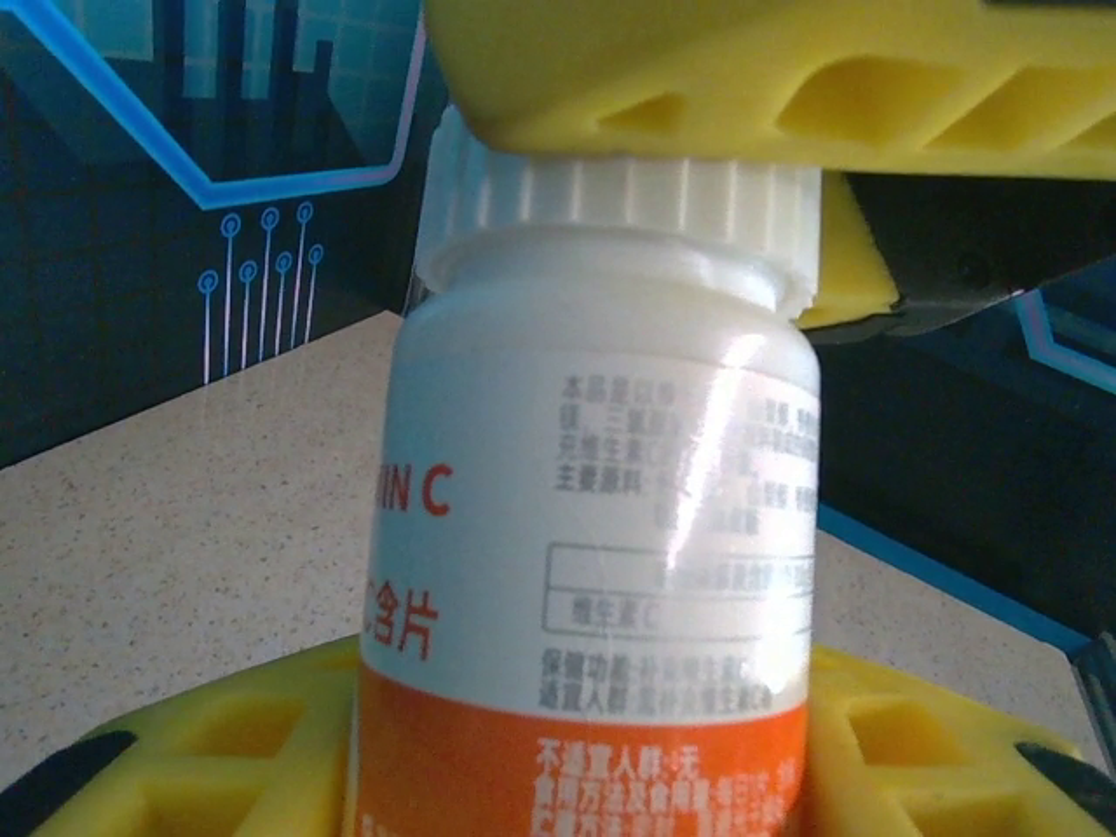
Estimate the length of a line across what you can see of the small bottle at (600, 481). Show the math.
Real size: about 4.0 cm
Edge pixels: (380, 469), (815, 493)
Size in the image = sqrt((815 - 380)^2 + (493 - 469)^2) = 436 px
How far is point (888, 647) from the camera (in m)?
0.504
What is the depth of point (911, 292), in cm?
10.1
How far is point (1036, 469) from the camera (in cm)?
57.7
